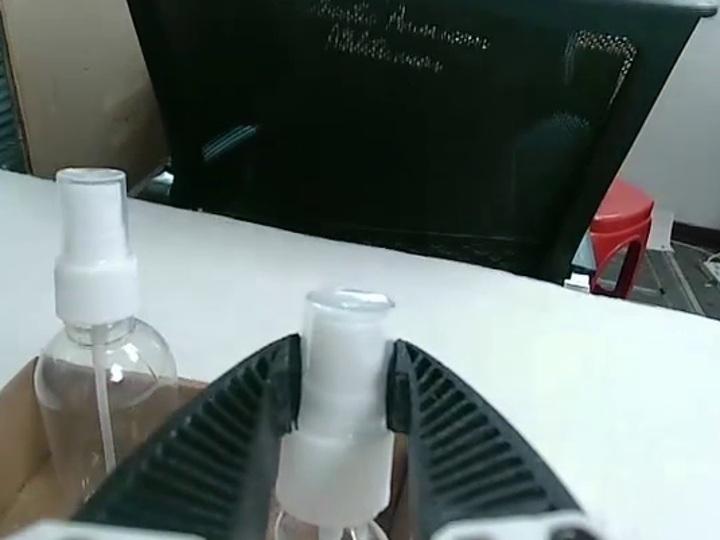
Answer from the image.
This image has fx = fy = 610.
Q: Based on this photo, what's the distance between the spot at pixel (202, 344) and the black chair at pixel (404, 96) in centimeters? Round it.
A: Approximately 28 cm.
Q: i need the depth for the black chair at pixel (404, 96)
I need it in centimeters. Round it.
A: Approximately 51 cm.
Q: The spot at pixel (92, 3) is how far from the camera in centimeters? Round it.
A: Approximately 106 cm.
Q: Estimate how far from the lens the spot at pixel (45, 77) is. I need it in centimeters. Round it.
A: Approximately 101 cm.
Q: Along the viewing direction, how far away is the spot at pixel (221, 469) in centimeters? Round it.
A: Approximately 9 cm.
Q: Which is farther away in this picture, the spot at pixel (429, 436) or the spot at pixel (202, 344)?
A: The spot at pixel (202, 344).
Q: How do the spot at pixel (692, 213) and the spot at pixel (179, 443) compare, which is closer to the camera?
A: The spot at pixel (179, 443).
